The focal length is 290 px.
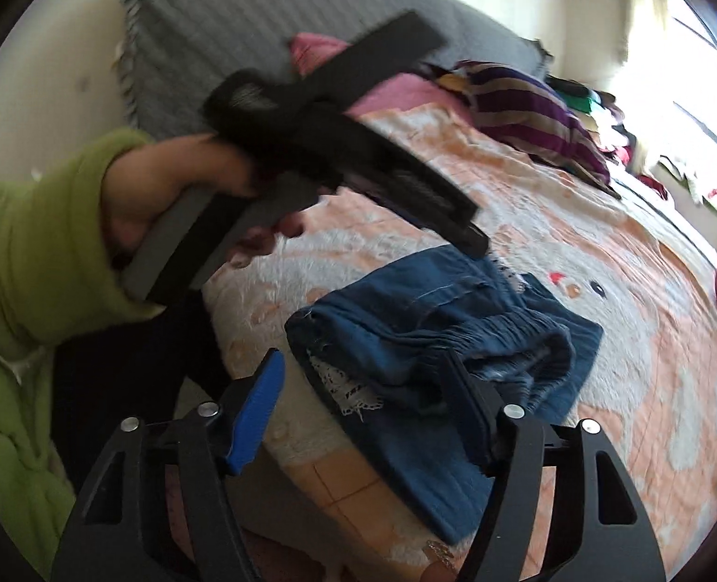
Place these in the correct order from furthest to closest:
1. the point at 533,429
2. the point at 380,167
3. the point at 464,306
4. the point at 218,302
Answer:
the point at 218,302, the point at 464,306, the point at 380,167, the point at 533,429

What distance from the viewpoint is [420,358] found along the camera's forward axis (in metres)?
0.157

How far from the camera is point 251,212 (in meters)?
0.125

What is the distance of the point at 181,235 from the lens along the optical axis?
118 mm

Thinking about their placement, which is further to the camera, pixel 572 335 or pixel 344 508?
pixel 572 335

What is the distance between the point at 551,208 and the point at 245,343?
0.565 metres

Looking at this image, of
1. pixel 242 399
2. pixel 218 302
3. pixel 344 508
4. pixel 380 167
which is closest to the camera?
pixel 242 399

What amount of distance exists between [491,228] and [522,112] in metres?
0.485

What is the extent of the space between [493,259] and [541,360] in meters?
0.116

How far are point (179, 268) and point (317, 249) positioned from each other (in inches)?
7.27

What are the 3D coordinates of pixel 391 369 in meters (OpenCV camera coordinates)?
(0.019, 0.045, 0.158)

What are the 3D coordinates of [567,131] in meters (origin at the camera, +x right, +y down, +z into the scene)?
(0.609, -0.461, 0.568)

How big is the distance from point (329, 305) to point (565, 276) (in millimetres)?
320

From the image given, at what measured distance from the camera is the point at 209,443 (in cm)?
6.2

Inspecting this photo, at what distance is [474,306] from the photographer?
0.645 feet

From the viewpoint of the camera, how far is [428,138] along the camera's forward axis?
0.568m

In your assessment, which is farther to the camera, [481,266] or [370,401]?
[481,266]

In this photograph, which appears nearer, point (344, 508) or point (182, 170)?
point (182, 170)

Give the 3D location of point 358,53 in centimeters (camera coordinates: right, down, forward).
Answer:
(0.0, -10.1, 9.1)

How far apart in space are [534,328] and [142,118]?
0.740 metres

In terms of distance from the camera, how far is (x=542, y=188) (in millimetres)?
485

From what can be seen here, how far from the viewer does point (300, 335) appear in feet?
0.654

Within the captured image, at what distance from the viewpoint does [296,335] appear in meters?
0.203
